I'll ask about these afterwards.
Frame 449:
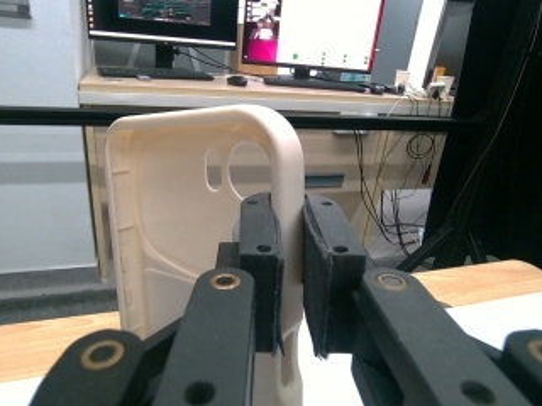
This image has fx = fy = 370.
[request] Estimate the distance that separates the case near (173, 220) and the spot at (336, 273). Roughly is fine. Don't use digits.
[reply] eighty millimetres
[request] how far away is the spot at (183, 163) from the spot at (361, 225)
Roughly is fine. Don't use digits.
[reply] one thousand seven hundred thirty-five millimetres
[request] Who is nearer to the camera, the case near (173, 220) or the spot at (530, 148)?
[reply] the case near (173, 220)
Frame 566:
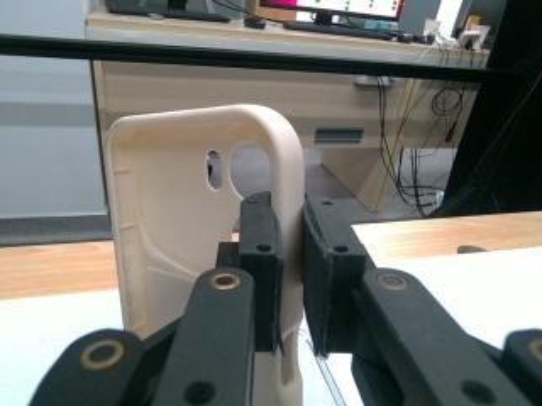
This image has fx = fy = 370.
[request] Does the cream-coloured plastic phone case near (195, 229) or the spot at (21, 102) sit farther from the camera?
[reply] the spot at (21, 102)
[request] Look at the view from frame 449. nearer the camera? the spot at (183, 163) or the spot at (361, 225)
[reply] the spot at (183, 163)
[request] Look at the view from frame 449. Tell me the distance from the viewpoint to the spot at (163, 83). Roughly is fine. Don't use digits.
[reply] one thousand two hundred eighty-eight millimetres
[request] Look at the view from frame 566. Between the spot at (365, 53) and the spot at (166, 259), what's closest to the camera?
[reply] the spot at (166, 259)
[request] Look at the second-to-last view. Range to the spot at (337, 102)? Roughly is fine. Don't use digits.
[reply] one thousand four hundred forty-three millimetres
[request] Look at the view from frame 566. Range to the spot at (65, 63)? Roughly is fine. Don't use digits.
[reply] one thousand seventy-six millimetres
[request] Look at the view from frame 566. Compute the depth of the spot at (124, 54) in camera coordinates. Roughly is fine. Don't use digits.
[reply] eight hundred fifty-six millimetres
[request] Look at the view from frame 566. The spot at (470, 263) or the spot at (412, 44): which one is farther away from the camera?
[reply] the spot at (412, 44)
